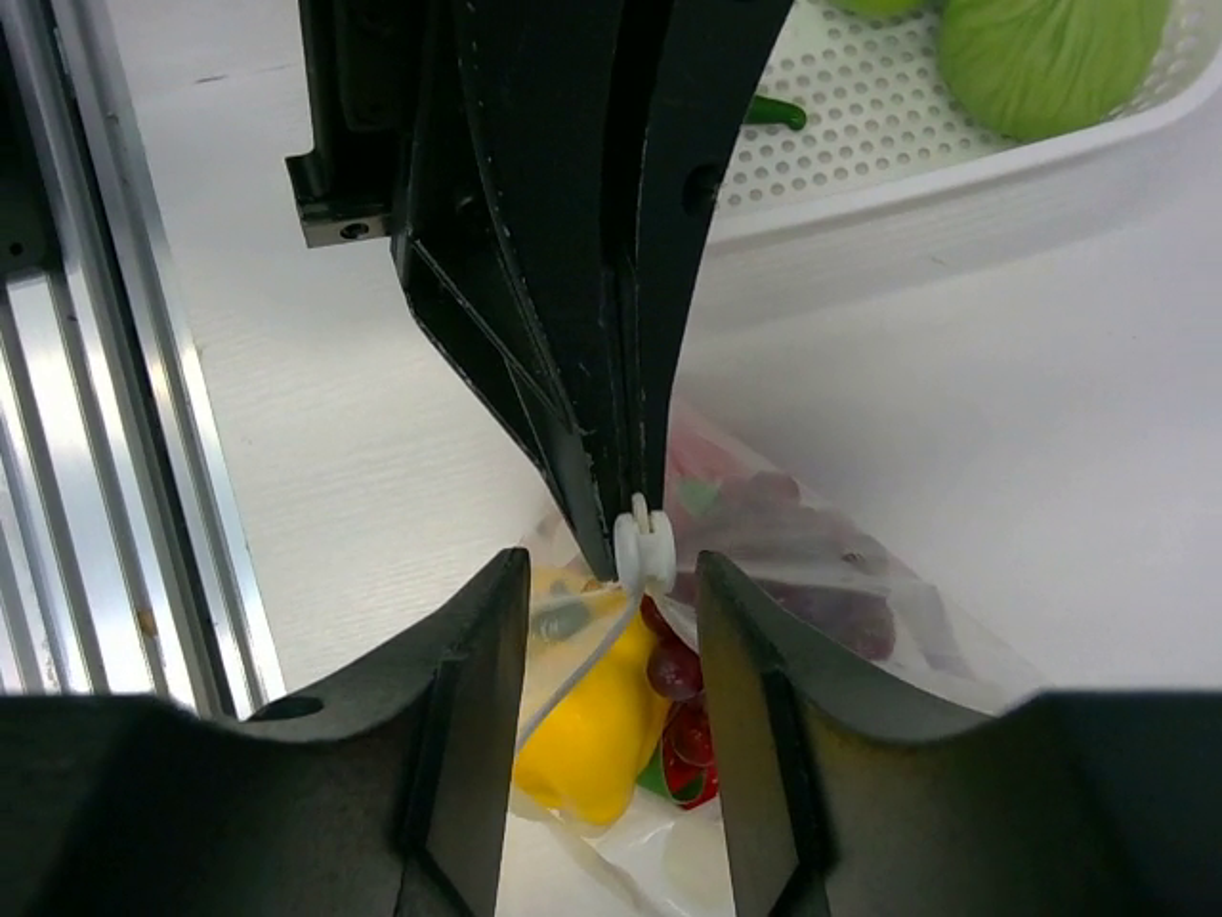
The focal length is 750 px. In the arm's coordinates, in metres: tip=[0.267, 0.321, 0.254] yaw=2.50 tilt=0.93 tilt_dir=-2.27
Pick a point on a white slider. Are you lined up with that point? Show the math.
White slider: pixel (646, 545)
Going straight down, the gripper lands at: (608, 562)
Gap right in the picture ≈ 0.007 m
Gap up in the picture ≈ 0.004 m
Picture right, in the arm's axes = (cos(yaw), sin(yaw)) = (cos(2.50), sin(2.50)) = (-0.801, 0.598)
Picture up, in the arm's axes = (-sin(yaw), cos(yaw)) = (-0.598, -0.801)
Move = gap right × picture right + gap up × picture up = 0.007 × (-0.801, 0.598) + 0.004 × (-0.598, -0.801) = (-0.008, 0.001) m
Target = tip + move = (0.267, 0.321) + (-0.008, 0.001) = (0.259, 0.322) m
Length of the move = √((-0.008)² + 0.001²) = 0.008 m
Lined up (within 0.02 m)? 0.008 < 0.02, so yes
